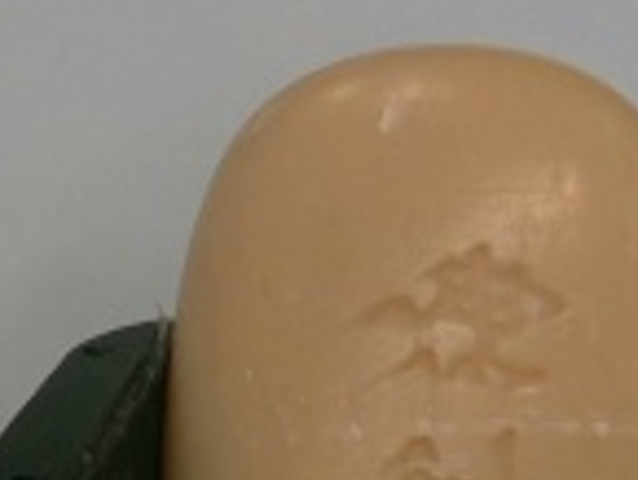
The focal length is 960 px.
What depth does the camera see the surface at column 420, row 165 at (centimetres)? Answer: The surface at column 420, row 165 sits about 8.6 cm away.
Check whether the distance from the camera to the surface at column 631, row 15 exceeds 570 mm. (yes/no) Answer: No.
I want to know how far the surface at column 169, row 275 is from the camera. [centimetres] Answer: 20.1 cm.
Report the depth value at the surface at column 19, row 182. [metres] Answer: Close to 0.214 m.
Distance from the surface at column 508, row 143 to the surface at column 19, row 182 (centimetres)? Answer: Close to 15.2 cm.
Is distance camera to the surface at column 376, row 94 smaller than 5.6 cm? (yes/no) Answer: No.
